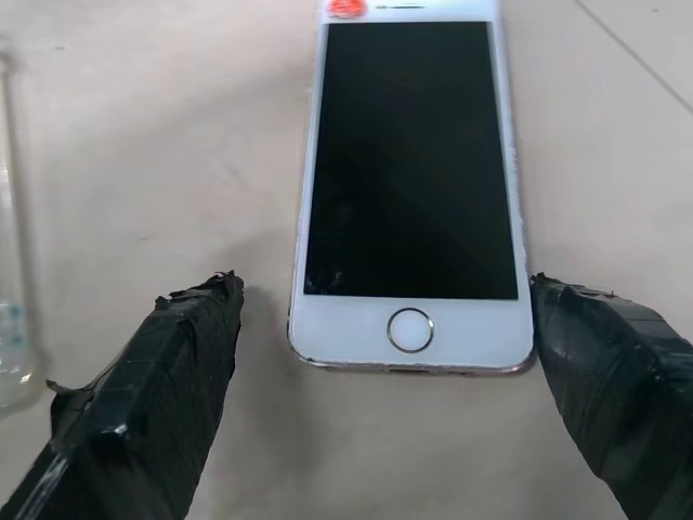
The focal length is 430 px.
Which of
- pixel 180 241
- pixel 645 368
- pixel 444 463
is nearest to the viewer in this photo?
pixel 645 368

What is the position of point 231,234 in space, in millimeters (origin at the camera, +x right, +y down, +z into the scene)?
(-29, -6, 113)

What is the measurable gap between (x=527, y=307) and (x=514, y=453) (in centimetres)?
3.1

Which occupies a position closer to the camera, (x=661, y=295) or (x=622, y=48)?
(x=661, y=295)

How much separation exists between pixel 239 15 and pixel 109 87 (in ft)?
0.156

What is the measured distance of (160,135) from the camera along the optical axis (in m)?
0.126

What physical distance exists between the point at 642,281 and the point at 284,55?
11.7 cm

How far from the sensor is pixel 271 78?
0.427 feet

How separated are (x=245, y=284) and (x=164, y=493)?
5.4 cm

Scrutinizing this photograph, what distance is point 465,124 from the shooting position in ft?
0.371

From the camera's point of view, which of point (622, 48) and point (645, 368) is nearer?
point (645, 368)

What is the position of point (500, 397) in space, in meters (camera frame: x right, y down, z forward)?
(0.035, 0.031, 0.094)

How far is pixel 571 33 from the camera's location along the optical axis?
0.128 metres

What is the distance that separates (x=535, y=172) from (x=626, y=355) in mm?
61

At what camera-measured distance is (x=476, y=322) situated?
94 millimetres

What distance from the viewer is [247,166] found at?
120 mm

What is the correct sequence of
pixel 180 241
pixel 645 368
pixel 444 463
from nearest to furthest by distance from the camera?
pixel 645 368 < pixel 444 463 < pixel 180 241

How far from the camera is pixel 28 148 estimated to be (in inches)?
5.03

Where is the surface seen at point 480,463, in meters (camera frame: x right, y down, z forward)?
(0.029, 0.043, 0.089)

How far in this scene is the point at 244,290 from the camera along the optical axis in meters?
0.107

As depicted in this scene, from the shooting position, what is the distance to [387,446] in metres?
0.092

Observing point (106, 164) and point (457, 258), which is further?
point (106, 164)

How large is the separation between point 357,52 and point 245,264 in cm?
7.0
